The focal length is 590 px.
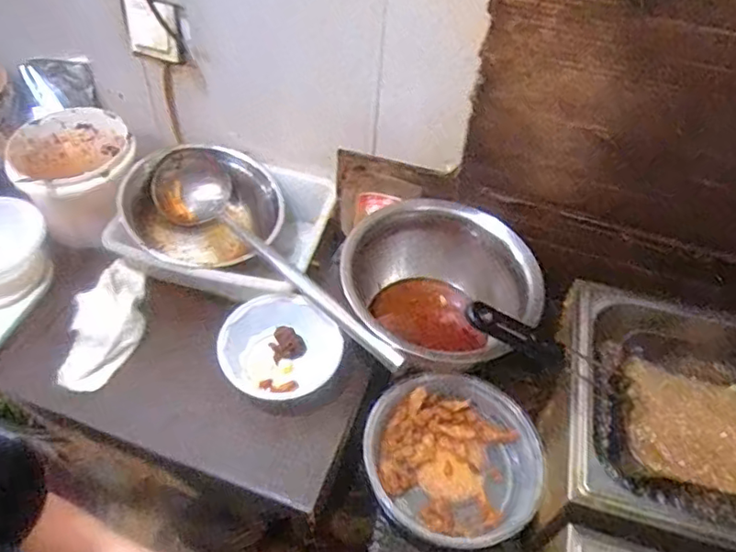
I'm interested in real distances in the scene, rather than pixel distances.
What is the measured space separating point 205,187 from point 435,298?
16.47 inches

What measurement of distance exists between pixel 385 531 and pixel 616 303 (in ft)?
1.264

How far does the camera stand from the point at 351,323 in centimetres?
75.3

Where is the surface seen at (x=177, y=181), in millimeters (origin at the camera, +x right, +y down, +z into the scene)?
(-317, -158, 955)

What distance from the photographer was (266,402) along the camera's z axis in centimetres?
78.4

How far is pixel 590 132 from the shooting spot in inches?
26.67

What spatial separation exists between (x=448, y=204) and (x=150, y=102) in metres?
0.561

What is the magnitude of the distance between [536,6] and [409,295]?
47.9 centimetres

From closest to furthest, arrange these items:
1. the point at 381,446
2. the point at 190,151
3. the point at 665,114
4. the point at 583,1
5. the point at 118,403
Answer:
the point at 583,1 < the point at 665,114 < the point at 381,446 < the point at 118,403 < the point at 190,151

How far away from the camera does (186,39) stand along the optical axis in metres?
0.864

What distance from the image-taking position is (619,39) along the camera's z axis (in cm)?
55.7

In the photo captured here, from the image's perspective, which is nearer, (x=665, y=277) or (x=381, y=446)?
(x=381, y=446)

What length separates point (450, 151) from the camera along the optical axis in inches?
34.73

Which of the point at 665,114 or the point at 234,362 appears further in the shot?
the point at 234,362

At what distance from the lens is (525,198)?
81.2cm

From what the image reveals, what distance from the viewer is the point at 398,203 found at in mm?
845

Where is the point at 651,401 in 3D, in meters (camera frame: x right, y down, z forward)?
(0.333, 0.147, 0.728)

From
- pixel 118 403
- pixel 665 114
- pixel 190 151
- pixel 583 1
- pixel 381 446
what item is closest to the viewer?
pixel 583 1

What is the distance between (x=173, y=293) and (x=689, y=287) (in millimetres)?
755

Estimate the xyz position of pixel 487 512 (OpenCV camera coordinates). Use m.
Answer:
(0.137, 0.272, 0.703)

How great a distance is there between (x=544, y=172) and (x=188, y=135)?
0.648 metres

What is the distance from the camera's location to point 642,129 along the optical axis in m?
0.660
